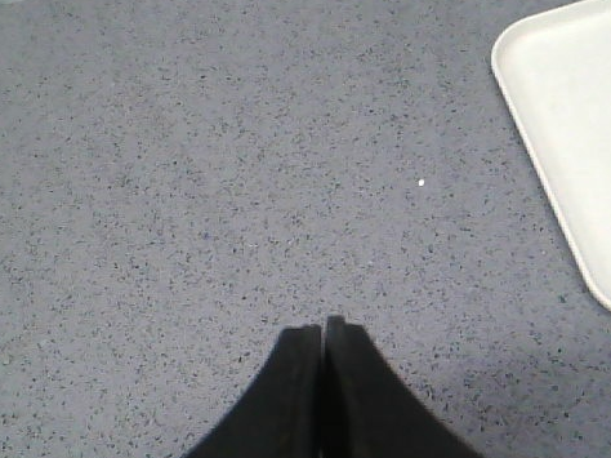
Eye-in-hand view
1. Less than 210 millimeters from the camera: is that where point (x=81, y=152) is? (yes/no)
No.
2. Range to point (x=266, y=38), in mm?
491 millimeters.
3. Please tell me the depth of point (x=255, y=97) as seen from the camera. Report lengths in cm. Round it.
46 centimeters.
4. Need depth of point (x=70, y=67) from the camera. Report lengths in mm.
529 millimeters.
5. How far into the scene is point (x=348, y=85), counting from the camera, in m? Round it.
0.45 meters.
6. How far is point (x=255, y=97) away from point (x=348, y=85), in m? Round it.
0.07 meters.
